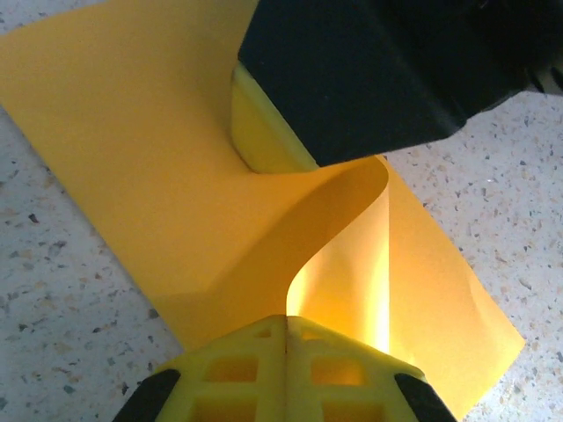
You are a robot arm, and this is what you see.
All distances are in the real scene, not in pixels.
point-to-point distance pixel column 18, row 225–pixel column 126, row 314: 4.4 cm
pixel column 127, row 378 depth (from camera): 10.3 cm
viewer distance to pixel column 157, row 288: 11.0 cm
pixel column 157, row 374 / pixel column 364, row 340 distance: 7.0 cm
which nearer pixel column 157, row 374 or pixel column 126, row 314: pixel column 157, row 374
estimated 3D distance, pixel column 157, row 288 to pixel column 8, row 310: 4.2 cm
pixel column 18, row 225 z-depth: 10.6 cm
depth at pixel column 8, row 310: 10.1 cm
